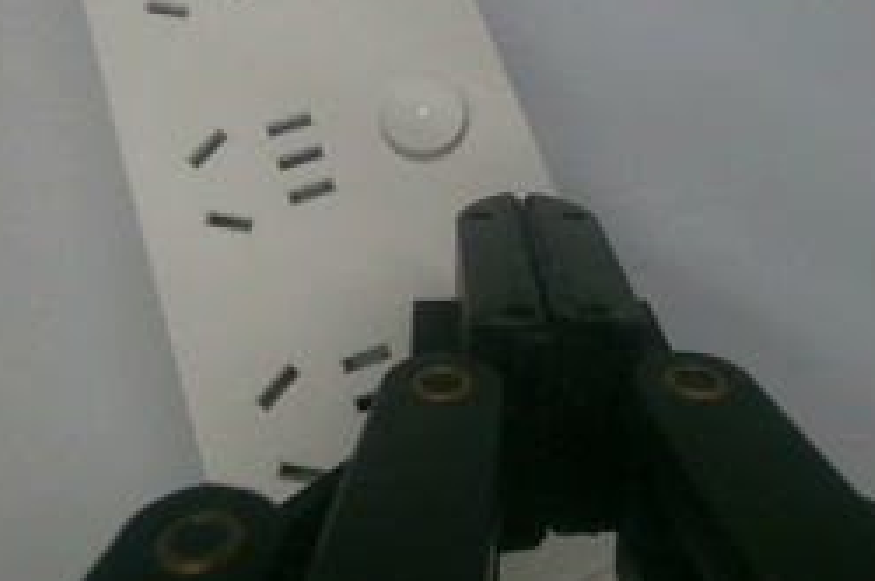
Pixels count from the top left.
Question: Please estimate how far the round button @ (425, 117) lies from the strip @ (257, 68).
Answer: I get 30 mm.

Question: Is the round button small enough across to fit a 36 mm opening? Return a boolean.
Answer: True

